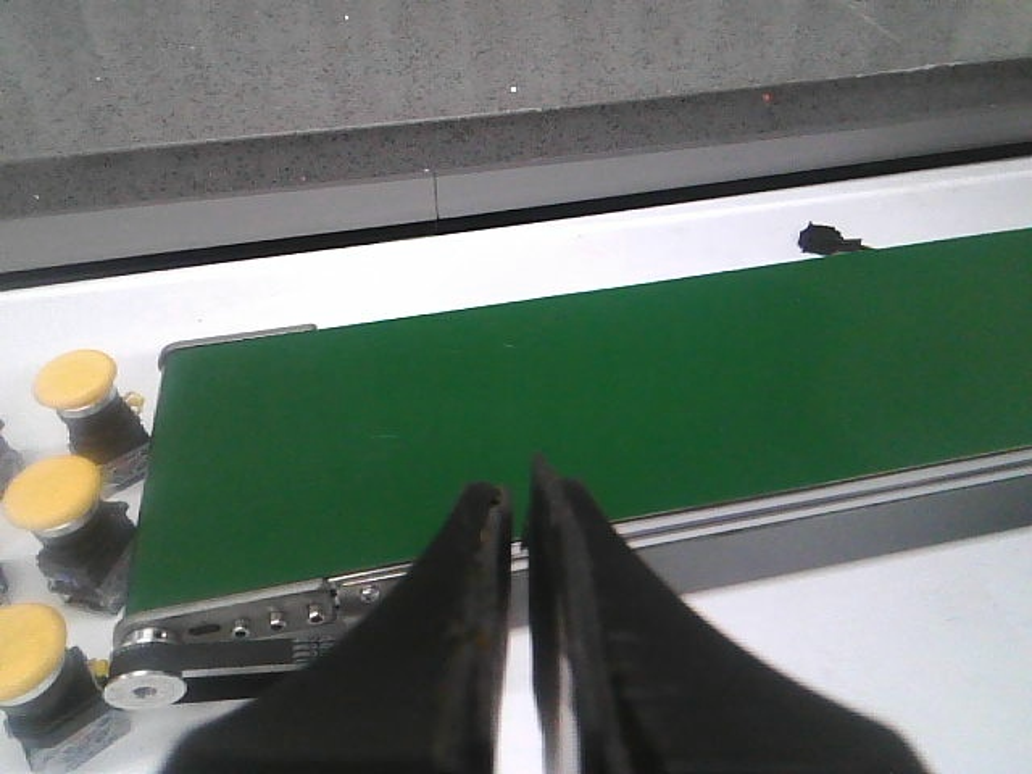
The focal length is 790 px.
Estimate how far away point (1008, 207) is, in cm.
62.2
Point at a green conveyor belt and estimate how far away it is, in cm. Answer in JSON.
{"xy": [316, 452], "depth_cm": 36.2}
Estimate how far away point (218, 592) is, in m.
0.311
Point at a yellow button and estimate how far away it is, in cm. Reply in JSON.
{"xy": [76, 379], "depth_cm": 39.0}
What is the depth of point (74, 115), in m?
0.533
